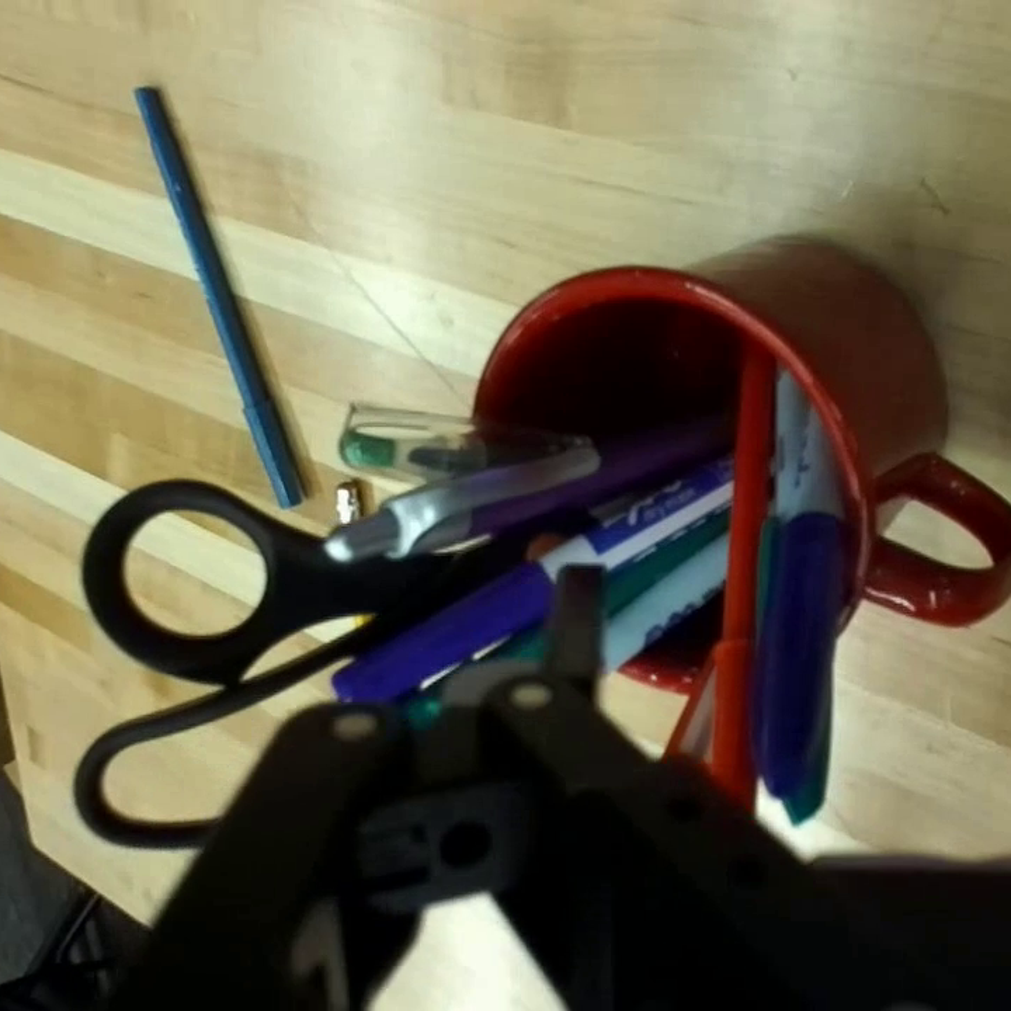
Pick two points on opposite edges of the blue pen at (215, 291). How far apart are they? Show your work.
Physical size ≈ 14.9 cm
Endpoints: (140, 87), (295, 504)
Size in pixels = √((295 − 140)² + (504 − 87)²) = 445 px
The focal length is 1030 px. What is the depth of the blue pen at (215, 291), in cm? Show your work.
Distance from the camera = focal length × physical size ÷ size in pixels = 1030 × 14.9 ÷ 445 = 34.5 cm
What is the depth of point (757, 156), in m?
0.256
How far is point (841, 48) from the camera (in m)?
0.237
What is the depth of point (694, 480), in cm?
22.5
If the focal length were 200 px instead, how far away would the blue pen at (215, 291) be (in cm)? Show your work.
Distance from the camera = focal length × physical size ÷ size in pixels = 200 × 14.9 ÷ 445 = 6.7 cm
